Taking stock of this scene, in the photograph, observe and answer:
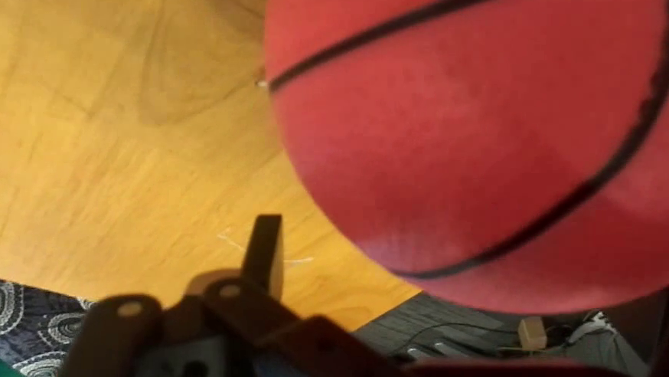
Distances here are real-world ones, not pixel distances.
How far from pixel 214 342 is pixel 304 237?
182 millimetres

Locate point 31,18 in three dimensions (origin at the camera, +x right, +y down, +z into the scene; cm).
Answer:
(-10.0, -5.6, 18.1)

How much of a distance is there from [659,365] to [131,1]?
6.72 inches

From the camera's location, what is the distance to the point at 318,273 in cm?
32.5

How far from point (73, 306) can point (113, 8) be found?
1.009 m

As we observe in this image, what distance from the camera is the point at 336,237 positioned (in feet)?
0.973

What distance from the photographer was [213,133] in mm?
229

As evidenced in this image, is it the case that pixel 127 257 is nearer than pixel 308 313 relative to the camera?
Yes

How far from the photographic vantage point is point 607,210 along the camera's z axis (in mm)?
105

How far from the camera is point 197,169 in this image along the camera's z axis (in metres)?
0.246

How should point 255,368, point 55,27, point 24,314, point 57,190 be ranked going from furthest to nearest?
point 24,314 → point 57,190 → point 55,27 → point 255,368

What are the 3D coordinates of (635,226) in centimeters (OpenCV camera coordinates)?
(5.6, 0.7, 10.6)

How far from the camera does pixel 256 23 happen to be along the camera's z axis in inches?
7.41

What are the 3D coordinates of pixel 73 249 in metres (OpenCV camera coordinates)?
(-0.135, 0.031, 0.291)

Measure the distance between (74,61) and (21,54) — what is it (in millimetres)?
17

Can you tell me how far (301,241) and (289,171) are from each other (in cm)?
5.8

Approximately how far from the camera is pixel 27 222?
10.60 inches

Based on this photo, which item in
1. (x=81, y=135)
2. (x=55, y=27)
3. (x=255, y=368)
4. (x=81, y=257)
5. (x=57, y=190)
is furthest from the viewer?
(x=81, y=257)

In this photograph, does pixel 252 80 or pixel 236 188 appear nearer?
pixel 252 80

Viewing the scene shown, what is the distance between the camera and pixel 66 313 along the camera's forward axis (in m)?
1.049

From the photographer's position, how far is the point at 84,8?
0.588ft

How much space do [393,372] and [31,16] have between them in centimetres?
16.6

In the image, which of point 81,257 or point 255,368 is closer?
point 255,368
